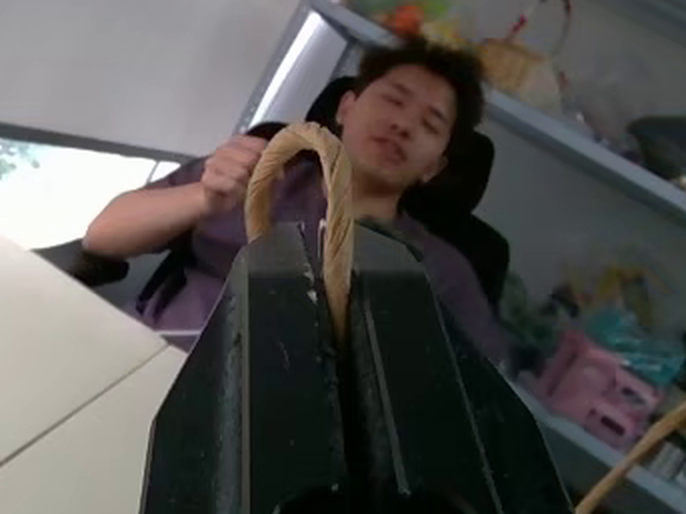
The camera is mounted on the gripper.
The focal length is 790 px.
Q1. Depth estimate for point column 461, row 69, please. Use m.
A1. About 1.08 m.

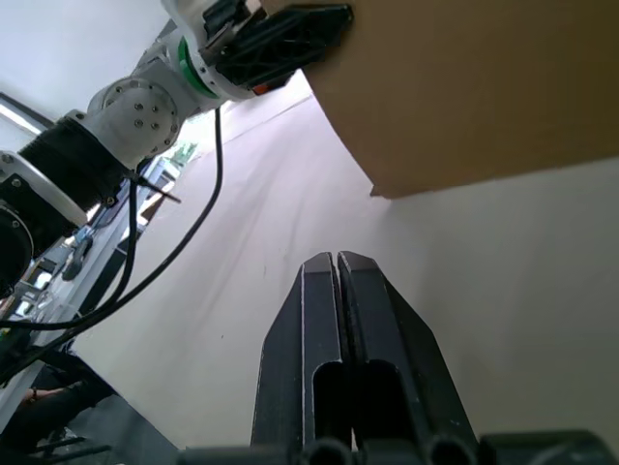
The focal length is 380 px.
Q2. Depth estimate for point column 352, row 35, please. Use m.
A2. About 0.17 m.

